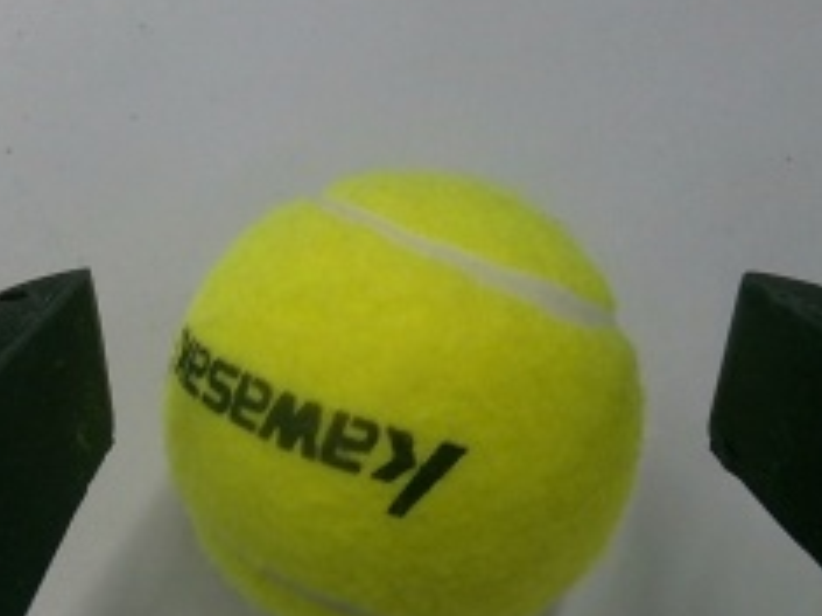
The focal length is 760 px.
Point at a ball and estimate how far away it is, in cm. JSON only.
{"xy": [404, 411], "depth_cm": 8.0}
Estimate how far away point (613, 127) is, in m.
0.180
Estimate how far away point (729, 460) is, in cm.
9.8
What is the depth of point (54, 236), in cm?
15.2
